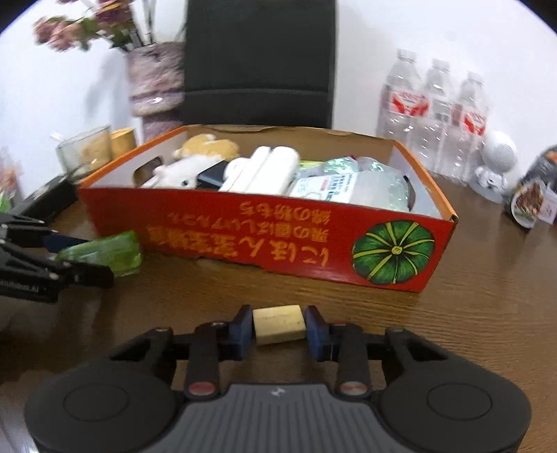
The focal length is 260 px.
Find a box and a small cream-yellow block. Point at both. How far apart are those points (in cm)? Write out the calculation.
Box: at (244, 237), depth ≈ 18.4 cm
Small cream-yellow block: at (279, 324), depth ≈ 15.3 cm
Gap in the image plane ≈ 6.0 cm
Depth gap = 18.4 − 15.3 = 3.1 cm
Distance = √(gap in the image plane² + depth gap²) = √(6.0² + 3.1²) = 6.8 cm
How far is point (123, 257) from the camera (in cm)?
19.2
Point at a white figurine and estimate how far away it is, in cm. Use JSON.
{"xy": [494, 167], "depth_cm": 34.0}
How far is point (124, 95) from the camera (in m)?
0.502
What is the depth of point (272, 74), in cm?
32.2
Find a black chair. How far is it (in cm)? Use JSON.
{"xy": [258, 59], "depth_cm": 31.2}
